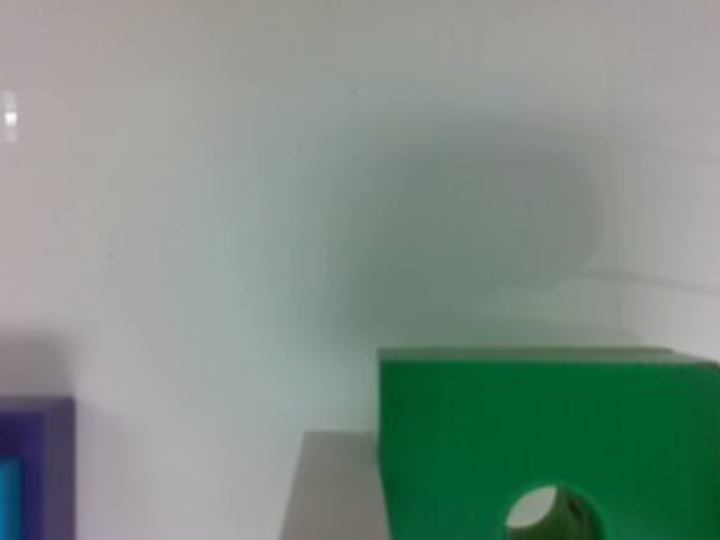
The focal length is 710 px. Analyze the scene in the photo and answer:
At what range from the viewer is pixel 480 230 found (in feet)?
0.598

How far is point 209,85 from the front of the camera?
0.182 meters

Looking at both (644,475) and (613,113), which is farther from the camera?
(613,113)

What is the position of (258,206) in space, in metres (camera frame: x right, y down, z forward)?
(-0.026, -0.016, 0.182)

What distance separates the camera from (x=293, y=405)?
7.23 inches

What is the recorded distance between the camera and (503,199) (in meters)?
0.182

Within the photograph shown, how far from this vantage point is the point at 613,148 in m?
0.182

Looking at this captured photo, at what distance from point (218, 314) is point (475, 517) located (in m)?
0.096

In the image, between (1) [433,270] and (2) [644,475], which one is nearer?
(2) [644,475]

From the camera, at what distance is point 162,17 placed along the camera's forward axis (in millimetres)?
181

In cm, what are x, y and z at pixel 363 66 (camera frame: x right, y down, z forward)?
(0.1, -5.1, 18.1)

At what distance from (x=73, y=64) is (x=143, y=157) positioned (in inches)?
1.15

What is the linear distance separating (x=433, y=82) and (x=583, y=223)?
0.052 meters

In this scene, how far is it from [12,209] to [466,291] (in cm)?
11.7

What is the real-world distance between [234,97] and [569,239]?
3.63 inches

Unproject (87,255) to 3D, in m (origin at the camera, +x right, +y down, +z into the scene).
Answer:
(-0.069, -0.004, 0.183)

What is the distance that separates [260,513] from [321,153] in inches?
3.67

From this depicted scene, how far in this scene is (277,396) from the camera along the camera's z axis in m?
0.184

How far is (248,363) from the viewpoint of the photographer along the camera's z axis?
184 mm

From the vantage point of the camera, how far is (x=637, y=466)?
0.109 m
